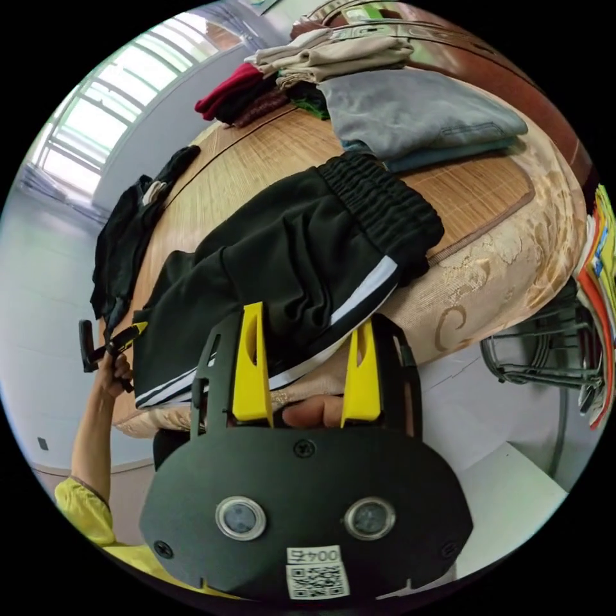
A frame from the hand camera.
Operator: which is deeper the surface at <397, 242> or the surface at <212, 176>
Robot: surface at <212, 176>
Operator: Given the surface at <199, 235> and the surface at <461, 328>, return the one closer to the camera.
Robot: surface at <461, 328>
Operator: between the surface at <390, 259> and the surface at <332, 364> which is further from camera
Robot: surface at <332, 364>
